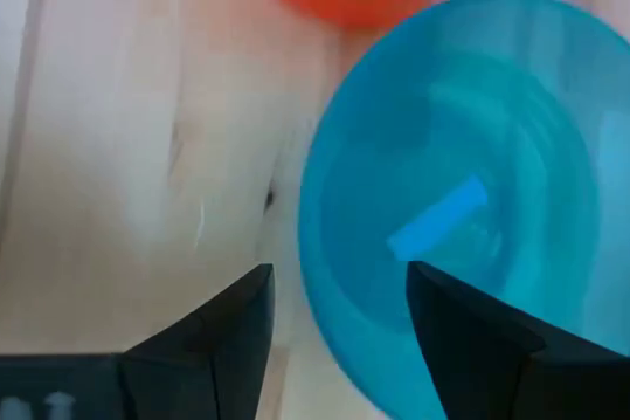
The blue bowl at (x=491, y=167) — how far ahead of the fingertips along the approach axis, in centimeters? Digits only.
4.6
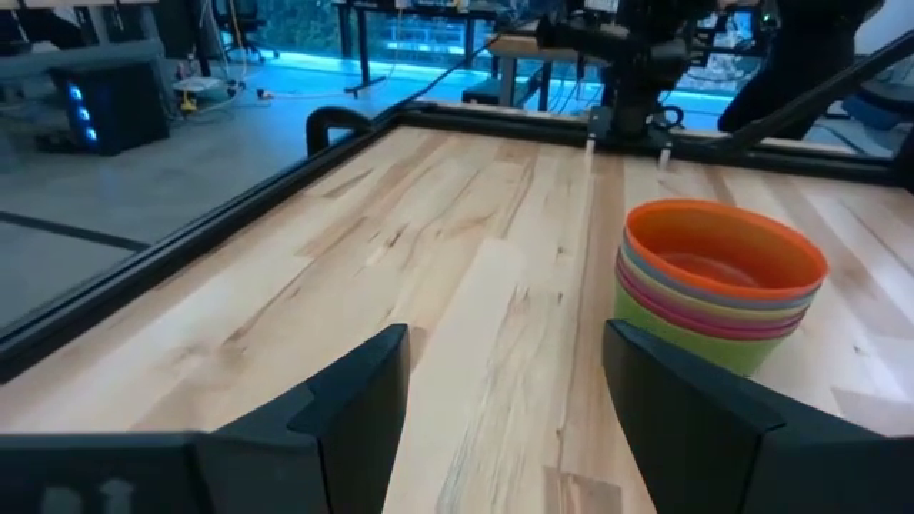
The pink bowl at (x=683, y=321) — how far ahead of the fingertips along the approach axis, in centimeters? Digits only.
15.3
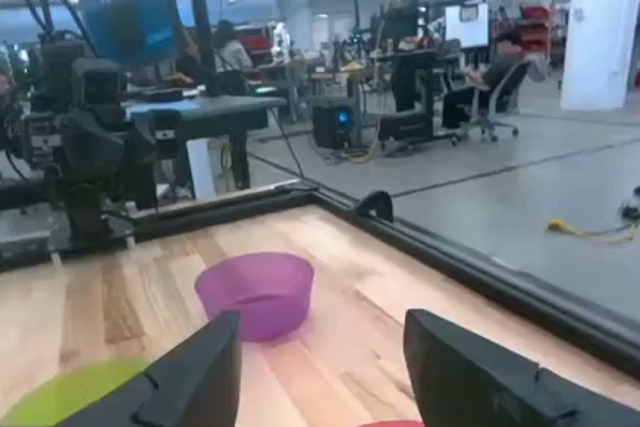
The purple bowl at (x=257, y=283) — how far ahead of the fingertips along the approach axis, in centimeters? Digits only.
38.1
